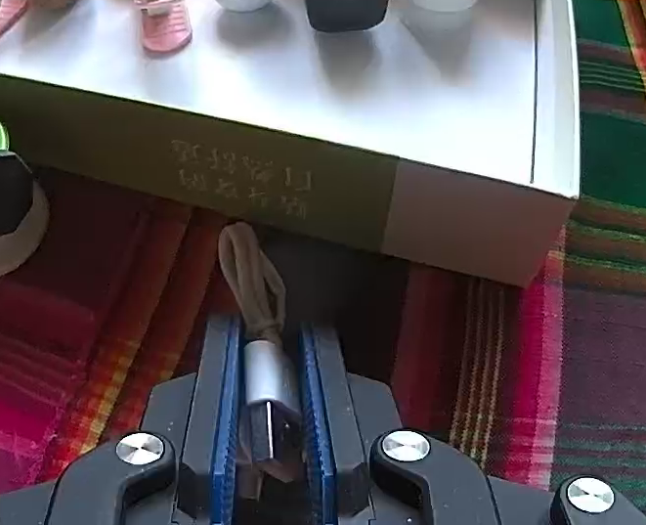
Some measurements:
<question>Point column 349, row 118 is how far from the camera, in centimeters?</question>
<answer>16.8 centimeters</answer>
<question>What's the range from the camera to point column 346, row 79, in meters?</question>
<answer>0.177 meters</answer>
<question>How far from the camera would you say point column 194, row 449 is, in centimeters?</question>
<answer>8.2 centimeters</answer>
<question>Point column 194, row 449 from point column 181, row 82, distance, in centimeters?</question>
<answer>12.8 centimeters</answer>
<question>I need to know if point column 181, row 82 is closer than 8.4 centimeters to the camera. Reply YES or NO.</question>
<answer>NO</answer>
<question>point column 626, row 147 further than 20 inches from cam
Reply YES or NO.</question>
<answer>NO</answer>
